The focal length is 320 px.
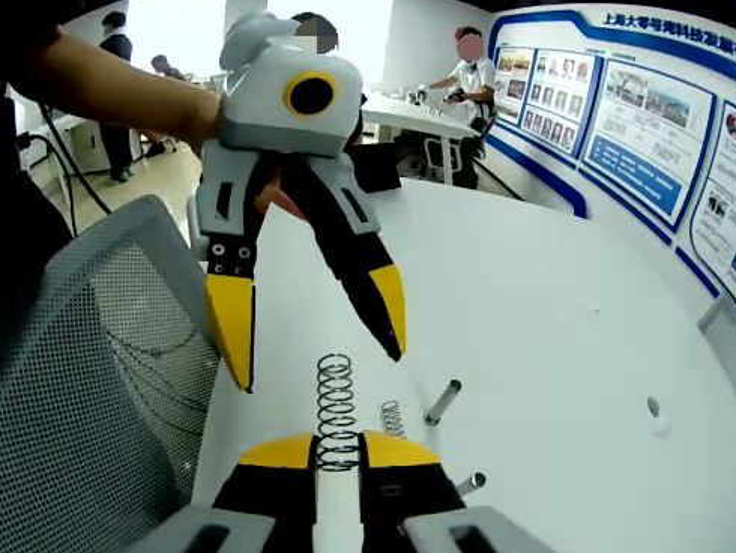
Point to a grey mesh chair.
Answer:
(81, 409)

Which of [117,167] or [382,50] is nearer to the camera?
[117,167]

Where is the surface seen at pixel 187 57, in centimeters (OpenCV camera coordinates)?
(-248.6, -318.0, 317.9)

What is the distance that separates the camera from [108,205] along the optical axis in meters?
1.960

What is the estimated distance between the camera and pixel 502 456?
24.8cm

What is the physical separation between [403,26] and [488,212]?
13.831 feet

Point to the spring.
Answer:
(335,406)

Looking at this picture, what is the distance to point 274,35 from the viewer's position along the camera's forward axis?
13.2cm

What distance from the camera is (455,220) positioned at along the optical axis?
64.4cm

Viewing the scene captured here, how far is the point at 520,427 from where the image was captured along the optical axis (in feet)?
0.906

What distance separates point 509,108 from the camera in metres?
3.325

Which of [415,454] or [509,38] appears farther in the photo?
[509,38]

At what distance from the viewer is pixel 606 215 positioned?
6.660 feet

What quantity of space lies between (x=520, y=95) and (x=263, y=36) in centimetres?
406.5

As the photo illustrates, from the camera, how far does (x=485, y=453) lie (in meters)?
0.250

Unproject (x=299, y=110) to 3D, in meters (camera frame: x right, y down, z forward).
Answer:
(-0.034, -0.087, 0.146)

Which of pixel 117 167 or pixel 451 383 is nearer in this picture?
pixel 451 383

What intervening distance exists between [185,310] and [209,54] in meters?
4.773

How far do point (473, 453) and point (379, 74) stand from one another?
4602 millimetres
